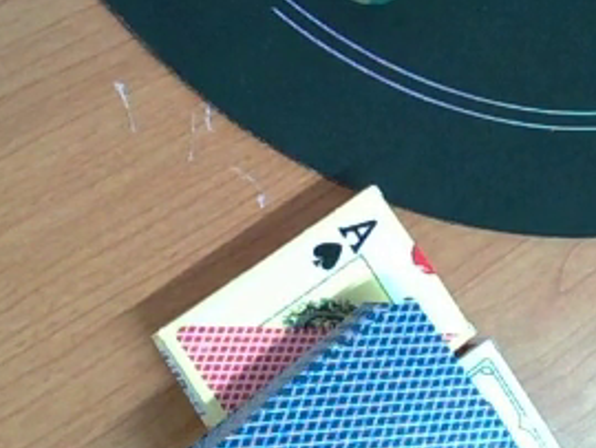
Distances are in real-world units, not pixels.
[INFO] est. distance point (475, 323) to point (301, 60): 0.121 m.
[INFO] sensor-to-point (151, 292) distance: 0.308 m.
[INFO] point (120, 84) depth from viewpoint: 0.316 m.
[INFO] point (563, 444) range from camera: 0.334 m.
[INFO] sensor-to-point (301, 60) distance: 0.331 m.
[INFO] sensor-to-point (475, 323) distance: 0.333 m.
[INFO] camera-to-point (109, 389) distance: 0.301 m.
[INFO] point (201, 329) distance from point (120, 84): 0.095 m.
